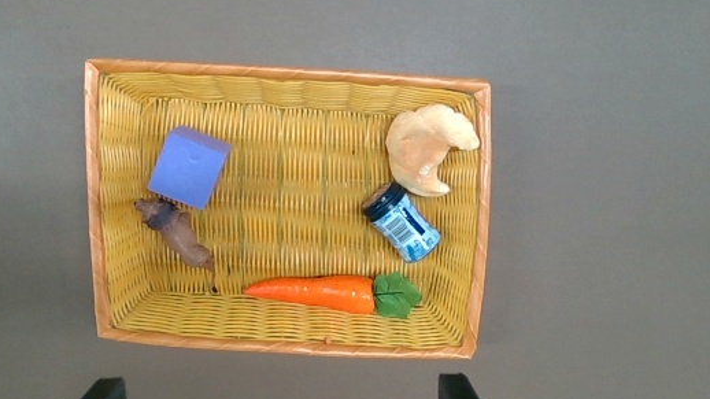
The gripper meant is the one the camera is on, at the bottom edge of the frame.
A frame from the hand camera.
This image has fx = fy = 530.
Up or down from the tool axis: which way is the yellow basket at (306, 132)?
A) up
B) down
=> A
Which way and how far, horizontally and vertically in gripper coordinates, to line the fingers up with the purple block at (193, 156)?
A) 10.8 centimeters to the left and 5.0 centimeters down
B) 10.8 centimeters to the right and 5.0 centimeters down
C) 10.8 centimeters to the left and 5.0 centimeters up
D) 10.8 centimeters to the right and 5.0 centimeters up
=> C
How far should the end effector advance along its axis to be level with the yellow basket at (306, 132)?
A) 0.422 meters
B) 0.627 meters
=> A
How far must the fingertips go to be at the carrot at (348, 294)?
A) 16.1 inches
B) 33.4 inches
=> A
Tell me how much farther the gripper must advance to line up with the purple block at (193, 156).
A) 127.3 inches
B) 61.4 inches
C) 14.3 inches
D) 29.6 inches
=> C
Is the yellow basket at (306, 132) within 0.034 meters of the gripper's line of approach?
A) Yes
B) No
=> B
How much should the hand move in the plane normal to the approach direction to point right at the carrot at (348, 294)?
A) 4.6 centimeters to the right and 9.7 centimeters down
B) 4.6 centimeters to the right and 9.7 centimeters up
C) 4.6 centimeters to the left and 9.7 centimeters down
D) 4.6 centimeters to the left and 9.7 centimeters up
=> A
